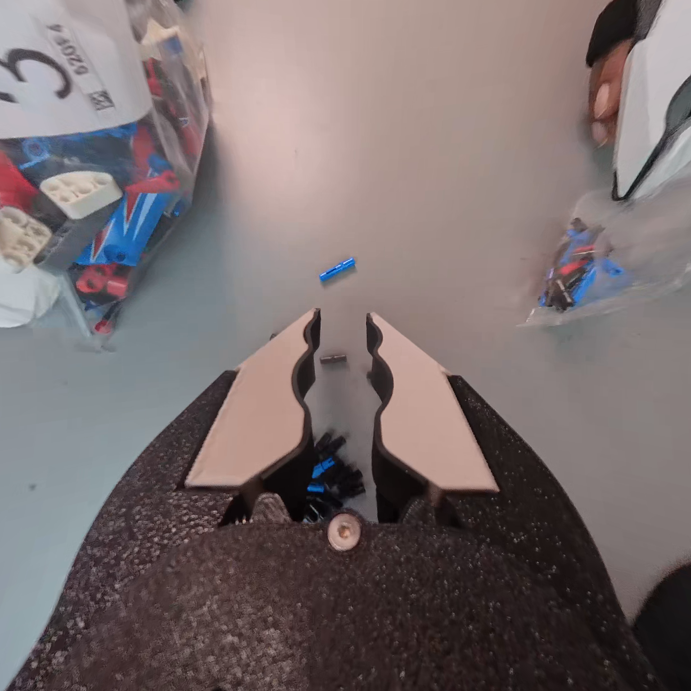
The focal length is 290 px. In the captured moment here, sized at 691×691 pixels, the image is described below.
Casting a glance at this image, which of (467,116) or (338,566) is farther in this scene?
(467,116)

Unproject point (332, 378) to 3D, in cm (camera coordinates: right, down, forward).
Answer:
(-0.8, 2.0, 17.7)

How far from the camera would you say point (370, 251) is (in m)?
0.185

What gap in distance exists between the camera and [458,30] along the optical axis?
0.201 m

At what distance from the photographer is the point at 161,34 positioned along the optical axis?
0.143m

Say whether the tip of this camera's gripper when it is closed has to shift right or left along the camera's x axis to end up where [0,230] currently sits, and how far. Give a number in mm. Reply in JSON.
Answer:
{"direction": "left", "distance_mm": 134}

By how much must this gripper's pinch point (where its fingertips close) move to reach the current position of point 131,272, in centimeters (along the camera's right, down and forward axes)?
(-11.7, -2.5, 0.5)

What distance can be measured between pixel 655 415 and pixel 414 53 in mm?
282

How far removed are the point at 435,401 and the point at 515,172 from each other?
0.190 meters

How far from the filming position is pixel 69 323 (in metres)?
0.176

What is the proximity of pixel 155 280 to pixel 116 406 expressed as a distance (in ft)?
0.258

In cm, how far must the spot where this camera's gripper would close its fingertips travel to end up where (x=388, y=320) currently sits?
3.9

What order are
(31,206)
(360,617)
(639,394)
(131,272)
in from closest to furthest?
(360,617), (31,206), (131,272), (639,394)

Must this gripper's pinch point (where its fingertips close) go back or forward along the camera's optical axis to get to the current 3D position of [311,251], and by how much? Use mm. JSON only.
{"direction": "forward", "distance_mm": 32}

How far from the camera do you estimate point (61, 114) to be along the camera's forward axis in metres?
0.086

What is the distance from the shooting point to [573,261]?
151 mm

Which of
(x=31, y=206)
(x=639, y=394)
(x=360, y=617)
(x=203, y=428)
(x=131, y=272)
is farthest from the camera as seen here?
(x=639, y=394)

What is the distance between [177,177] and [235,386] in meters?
0.117

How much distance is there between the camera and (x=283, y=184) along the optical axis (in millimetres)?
188

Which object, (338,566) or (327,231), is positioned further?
(327,231)

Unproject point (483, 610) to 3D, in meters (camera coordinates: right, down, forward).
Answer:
(0.020, 0.039, 0.043)

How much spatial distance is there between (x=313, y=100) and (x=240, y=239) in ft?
0.351

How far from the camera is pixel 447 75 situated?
0.649ft

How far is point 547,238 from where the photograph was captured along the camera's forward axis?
18.8cm

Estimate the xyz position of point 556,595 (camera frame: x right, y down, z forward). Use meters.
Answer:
(0.034, 0.041, 0.047)

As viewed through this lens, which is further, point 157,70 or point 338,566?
point 157,70

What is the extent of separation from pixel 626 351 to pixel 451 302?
4.44 inches
